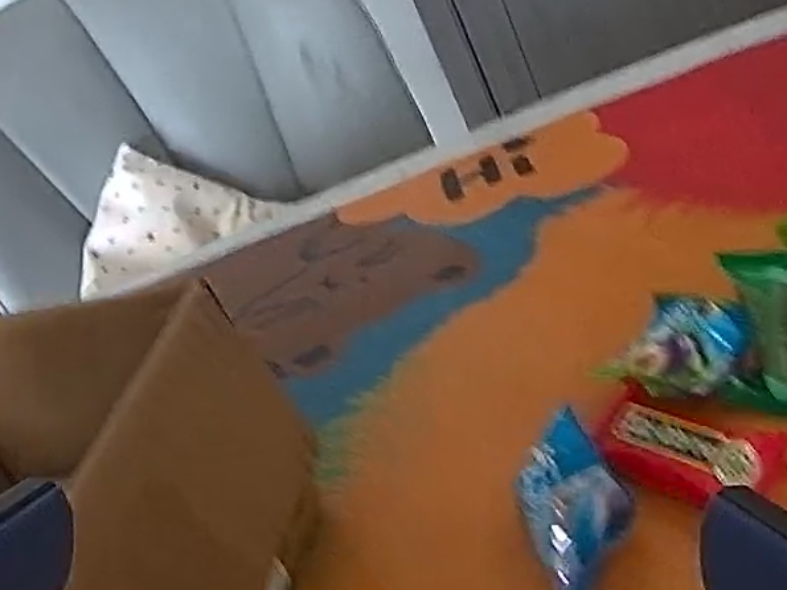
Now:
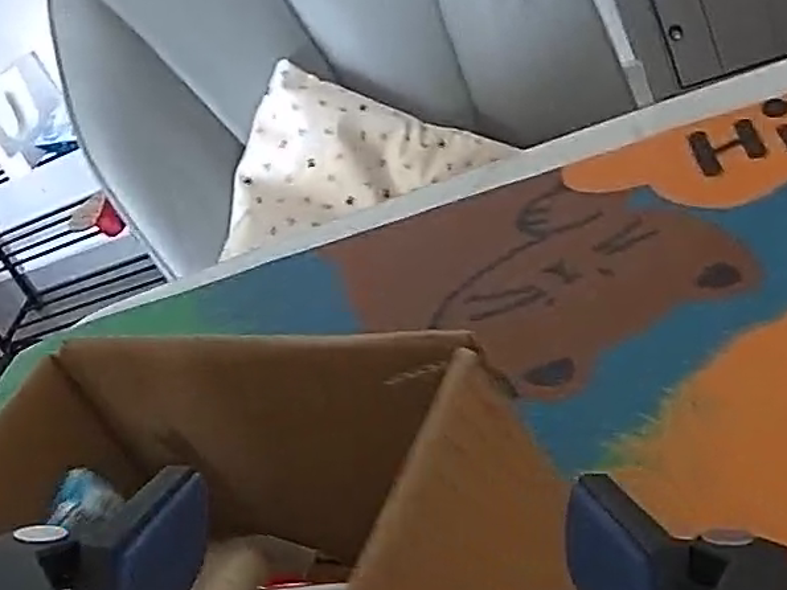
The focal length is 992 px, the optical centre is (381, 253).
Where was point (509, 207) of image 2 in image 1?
[295, 242]
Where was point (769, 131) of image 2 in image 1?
[505, 162]
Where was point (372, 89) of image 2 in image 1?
[205, 170]
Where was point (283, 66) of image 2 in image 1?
[124, 150]
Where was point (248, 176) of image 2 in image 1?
[94, 249]
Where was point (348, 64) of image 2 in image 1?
[184, 148]
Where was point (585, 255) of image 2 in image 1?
[347, 271]
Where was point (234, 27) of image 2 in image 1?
[82, 117]
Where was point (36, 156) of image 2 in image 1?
out of view
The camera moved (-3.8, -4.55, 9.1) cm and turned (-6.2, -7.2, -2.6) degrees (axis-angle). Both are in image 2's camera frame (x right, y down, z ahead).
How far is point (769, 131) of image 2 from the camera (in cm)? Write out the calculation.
Match in image 1: (505, 162)
Lens distortion: too large to triangulate
Depth by eye ≈ 41.6 cm
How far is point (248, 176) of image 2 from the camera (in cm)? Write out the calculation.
Match in image 1: (94, 249)
Lens distortion: too large to triangulate
Depth by eye ≈ 81.8 cm
